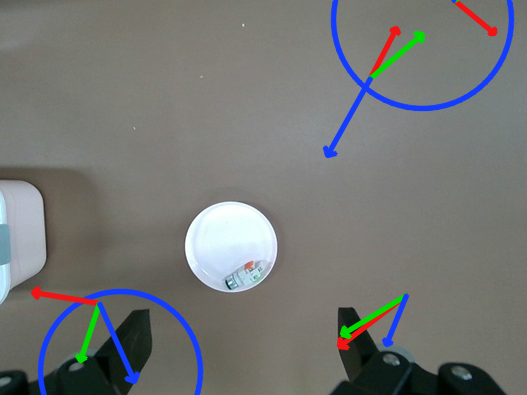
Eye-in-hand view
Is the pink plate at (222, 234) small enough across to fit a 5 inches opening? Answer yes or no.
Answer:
No
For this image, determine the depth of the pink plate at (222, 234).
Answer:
25.4 inches
